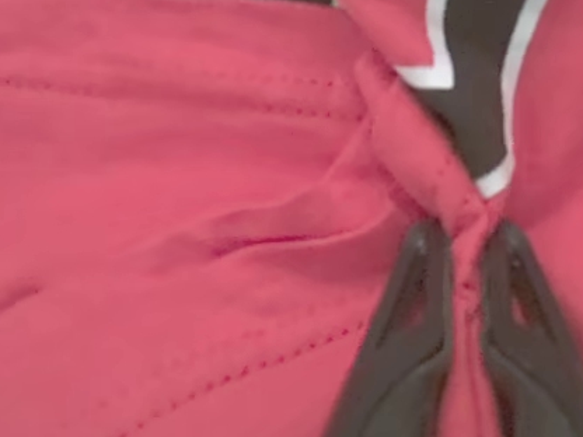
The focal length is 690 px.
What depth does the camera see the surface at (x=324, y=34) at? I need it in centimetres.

Approx. 12 centimetres.

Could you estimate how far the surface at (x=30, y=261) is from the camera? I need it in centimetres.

Approx. 13 centimetres.

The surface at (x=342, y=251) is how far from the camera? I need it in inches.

Approx. 4 inches.

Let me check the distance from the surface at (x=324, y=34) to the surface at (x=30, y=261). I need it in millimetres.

Approx. 63 millimetres.

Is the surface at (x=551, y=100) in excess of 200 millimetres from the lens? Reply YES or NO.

NO.

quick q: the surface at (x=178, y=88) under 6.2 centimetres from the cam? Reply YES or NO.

NO.

